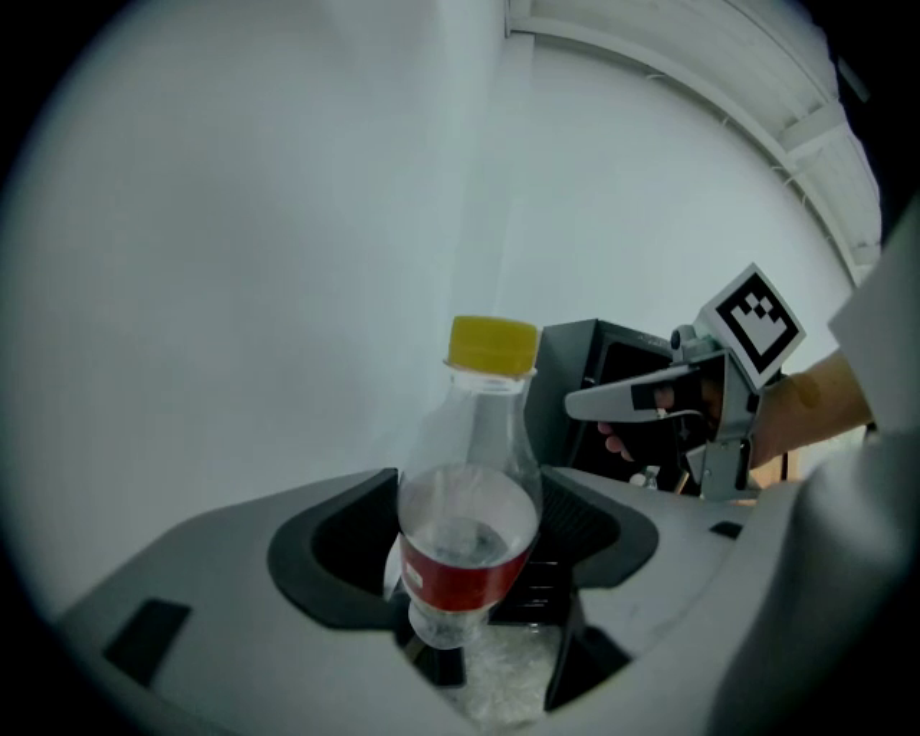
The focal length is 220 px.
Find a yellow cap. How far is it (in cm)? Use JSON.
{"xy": [492, 347], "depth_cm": 6.1}
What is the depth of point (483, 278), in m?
0.634
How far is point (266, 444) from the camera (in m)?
0.150
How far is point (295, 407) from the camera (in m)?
0.184
